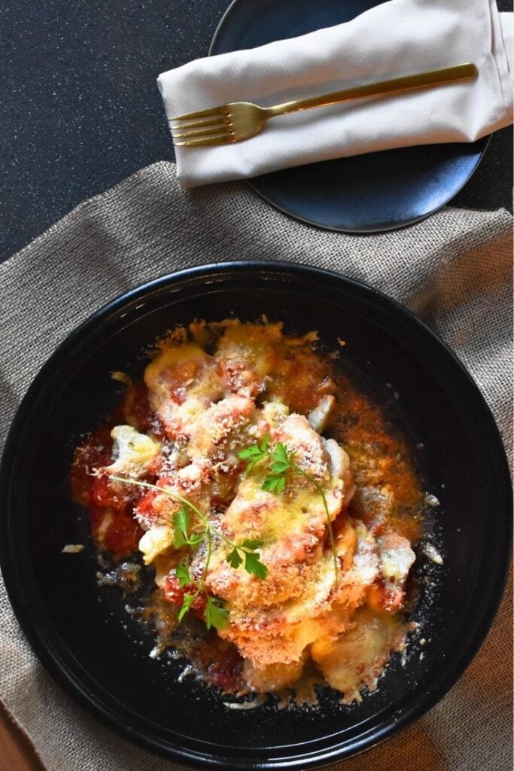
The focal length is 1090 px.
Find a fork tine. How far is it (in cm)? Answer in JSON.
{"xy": [206, 140], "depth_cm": 68.5}
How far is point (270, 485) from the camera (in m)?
0.644
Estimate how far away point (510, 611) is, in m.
0.704
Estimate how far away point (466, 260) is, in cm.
70.5
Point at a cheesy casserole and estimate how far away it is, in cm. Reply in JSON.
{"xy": [231, 501], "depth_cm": 67.5}
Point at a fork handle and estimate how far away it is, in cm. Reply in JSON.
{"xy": [381, 89], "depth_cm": 68.2}
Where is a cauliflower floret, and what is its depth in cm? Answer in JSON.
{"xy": [132, 452], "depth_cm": 68.3}
